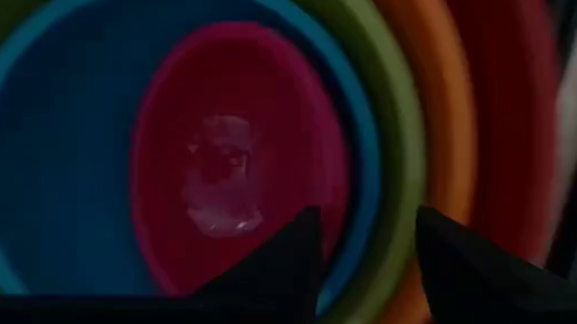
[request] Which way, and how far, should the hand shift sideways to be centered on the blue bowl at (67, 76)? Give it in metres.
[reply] Left by 0.122 m
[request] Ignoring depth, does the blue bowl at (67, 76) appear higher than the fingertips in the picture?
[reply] Yes
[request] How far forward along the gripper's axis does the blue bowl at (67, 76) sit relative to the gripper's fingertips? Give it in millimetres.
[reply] 59 mm
